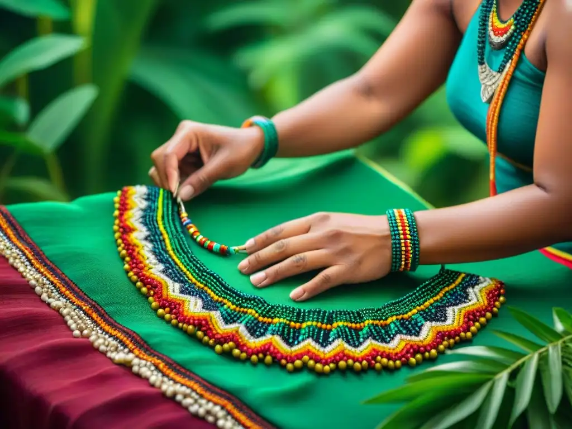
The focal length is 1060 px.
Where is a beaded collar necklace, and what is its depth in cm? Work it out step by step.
Position in the image: (287, 323)
Opposite edges: (124, 266), (471, 337)
Span in pixels = √((471 - 124)² + (337 - 266)²) = 354 px
True span ≈ 38.6 cm
Distance from the camera = focal length · true span / span in pixels = 1060 · 38.6 / 354 = 115.6 cm
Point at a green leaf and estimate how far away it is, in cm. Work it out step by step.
Position in the image: (430, 386)
Opposite edges: (365, 402), (491, 376)
Span in pixels = √((491 - 365)² + (402 - 376)²) = 129 px
True span ≈ 12.0 cm
Distance from the camera = focal length · true span / span in pixels = 1060 · 12.0 / 129 = 98.6 cm
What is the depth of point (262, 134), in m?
1.448
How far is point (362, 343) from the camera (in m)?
1.121
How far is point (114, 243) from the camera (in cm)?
127.6
